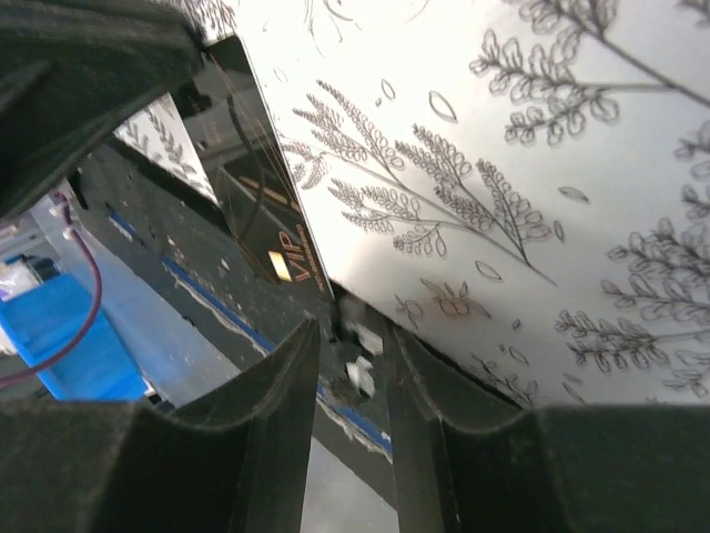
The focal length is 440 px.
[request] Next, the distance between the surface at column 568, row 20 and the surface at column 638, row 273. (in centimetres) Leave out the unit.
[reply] 4.3
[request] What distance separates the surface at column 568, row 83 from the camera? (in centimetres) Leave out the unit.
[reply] 6.6
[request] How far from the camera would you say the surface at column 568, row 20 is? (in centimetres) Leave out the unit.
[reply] 6.2
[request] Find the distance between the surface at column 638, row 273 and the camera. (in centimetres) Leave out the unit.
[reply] 7.4
